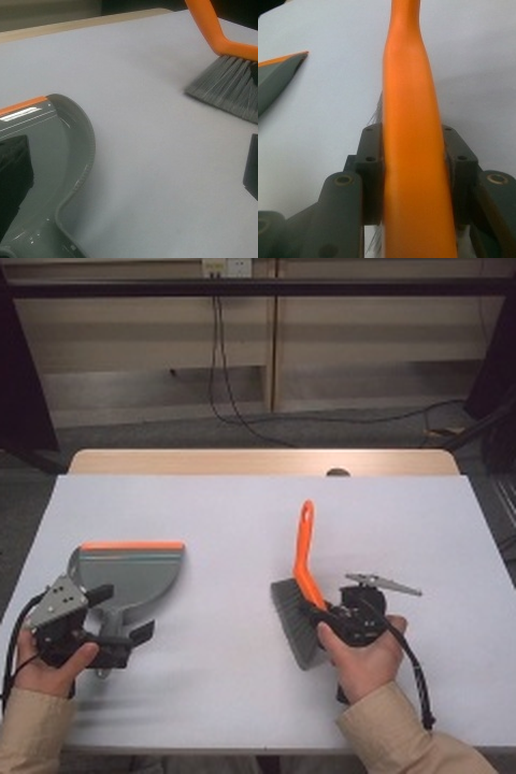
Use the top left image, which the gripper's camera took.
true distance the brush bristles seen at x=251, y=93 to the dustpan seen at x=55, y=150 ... 8.9 inches
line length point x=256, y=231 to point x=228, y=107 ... 5.9 inches
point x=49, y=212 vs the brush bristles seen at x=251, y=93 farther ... the brush bristles seen at x=251, y=93
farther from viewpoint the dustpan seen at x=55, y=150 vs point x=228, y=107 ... point x=228, y=107
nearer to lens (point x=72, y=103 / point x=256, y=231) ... point x=256, y=231
